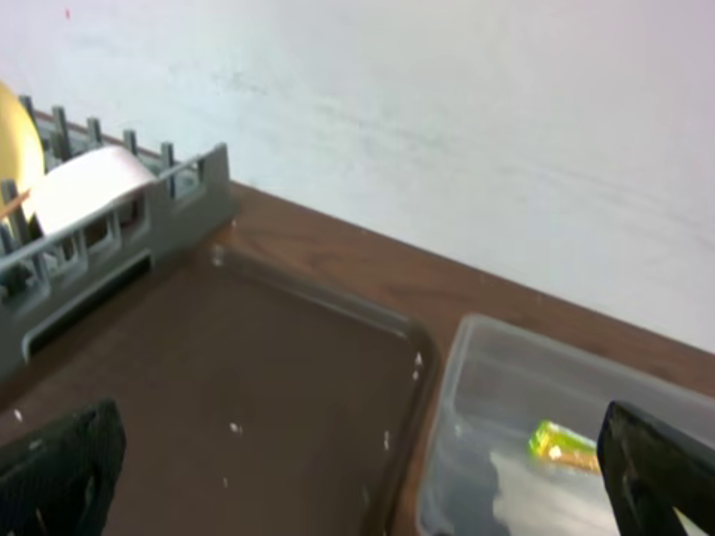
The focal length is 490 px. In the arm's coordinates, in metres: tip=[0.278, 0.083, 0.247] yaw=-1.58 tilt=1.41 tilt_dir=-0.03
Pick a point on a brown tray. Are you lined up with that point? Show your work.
Brown tray: at (264, 372)
Spot straight below the gripper: below the image
Offset right in the image ≈ -0.050 m
Offset up in the image ≈ 0.240 m
Image right, in the arm's axes = (cos(yaw), sin(yaw)) = (cos(-1.58), sin(-1.58)) = (-0.009, -1.000)
Image up, in the arm's axes = (-sin(yaw), cos(yaw)) = (1.000, -0.009)
Move = offset right × image right + offset up × image up = -0.050 × (-0.009, -1.000) + 0.240 × (1.000, -0.009) = (0.240, 0.048) m
Target = tip + move = (0.278, 0.083) + (0.240, 0.048) = (0.518, 0.131) m
Distance to move = √(0.240² + 0.048²) = 0.245 m
Lined up (within 0.02 m)? 0.245 ≥ 0.02, so no
